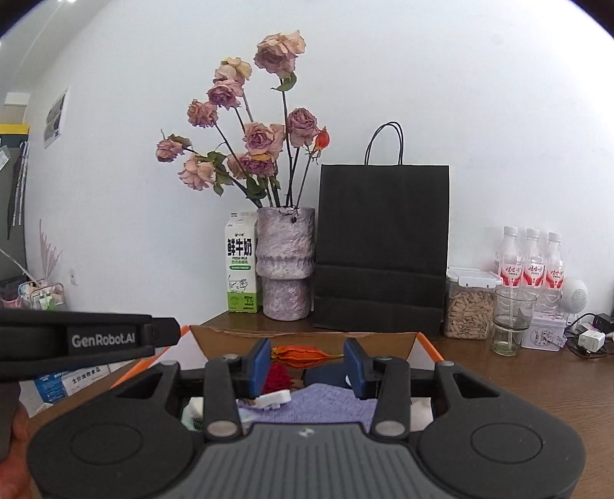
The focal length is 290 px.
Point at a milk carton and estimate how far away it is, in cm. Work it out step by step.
Position in the image: (241, 269)
Endpoints: (239, 213), (244, 312)
Span in the image = √((244 - 239)² + (312 - 213)²) = 99 px
Actual span ≈ 23.2 cm
Depth = focal length · actual span / span in the image = 290 · 23.2 / 99 = 68.0 cm
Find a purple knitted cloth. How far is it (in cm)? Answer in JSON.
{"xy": [326, 403], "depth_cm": 23.4}
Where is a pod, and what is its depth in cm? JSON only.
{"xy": [303, 353], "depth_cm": 37.3}
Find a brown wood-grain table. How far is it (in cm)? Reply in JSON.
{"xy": [518, 384], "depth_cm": 31.9}
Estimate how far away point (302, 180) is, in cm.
60.7
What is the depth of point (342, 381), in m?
0.321
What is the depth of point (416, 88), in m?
0.513
